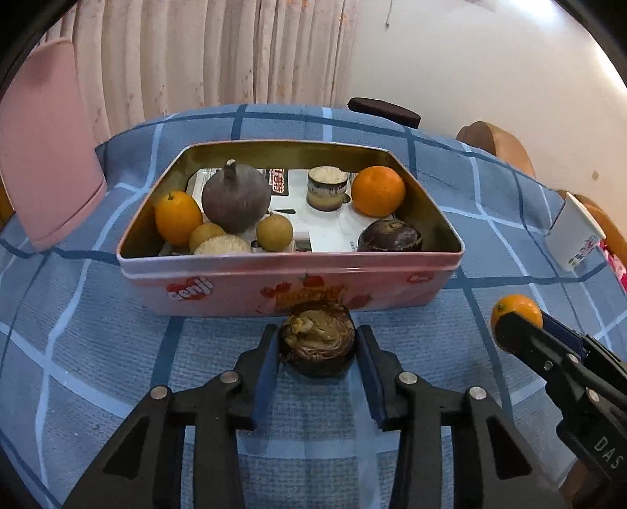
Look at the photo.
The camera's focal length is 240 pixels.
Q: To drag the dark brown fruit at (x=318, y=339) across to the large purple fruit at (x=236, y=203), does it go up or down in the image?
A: Up.
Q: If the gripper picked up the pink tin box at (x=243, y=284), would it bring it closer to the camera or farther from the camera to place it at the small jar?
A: Farther.
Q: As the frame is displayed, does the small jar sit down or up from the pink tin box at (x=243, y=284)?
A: Up.
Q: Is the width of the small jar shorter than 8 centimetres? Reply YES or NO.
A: YES.
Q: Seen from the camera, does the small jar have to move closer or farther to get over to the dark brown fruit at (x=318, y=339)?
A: Closer.
